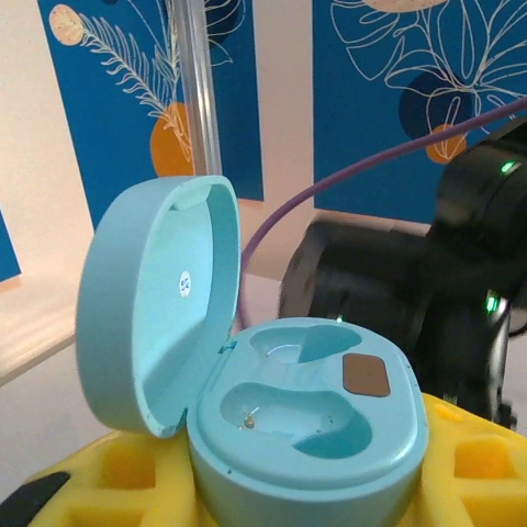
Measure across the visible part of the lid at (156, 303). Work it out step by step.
Real size ~ 3.8 cm
Edges: (142, 432), (170, 178)
Size in pixels = sqrt((170 - 142)**2 + (432 - 178)**2) = 256 px
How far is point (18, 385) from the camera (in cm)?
56.6
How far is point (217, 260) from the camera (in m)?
0.102
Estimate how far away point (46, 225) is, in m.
0.611
